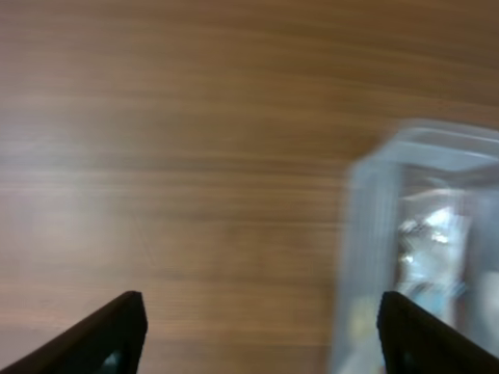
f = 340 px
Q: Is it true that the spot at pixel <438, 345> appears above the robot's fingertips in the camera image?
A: no
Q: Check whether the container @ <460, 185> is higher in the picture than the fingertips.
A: yes
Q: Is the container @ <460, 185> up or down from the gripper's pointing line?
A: down
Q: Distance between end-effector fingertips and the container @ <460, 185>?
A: ~0.31 m
